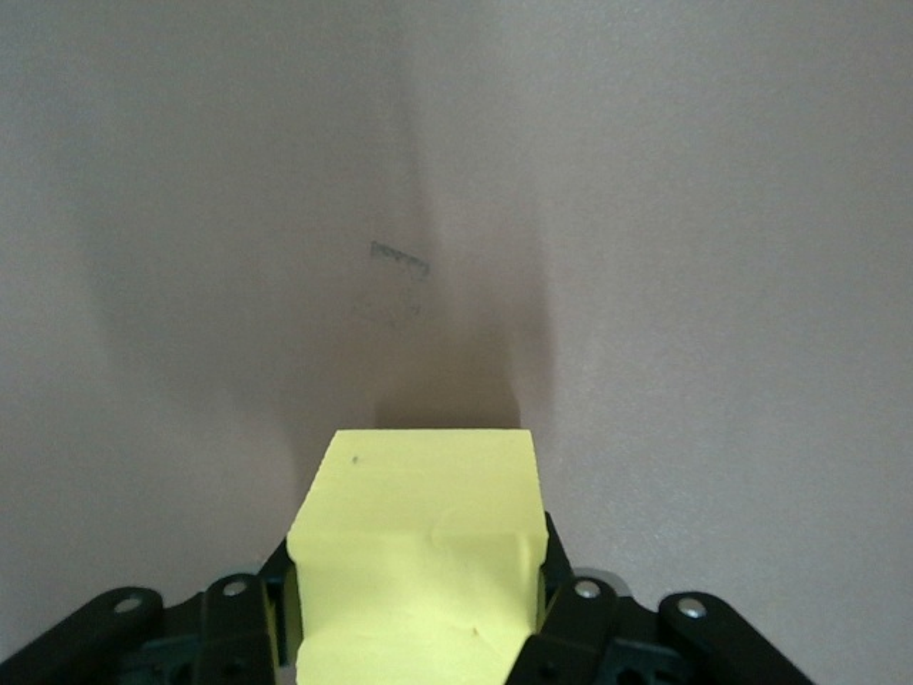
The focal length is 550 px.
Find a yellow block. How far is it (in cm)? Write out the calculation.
Location: (417, 535)
Endpoints: (291, 557), (542, 557)
Apparent size = 542 - 291 = 251 px
True size: about 5.7 cm
Depth = focal length * true size / apparent size = 550 * 5.7 / 251 = 12.5 cm
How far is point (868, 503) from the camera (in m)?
0.186
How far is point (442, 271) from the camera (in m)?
0.176
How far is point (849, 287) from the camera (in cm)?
17.2
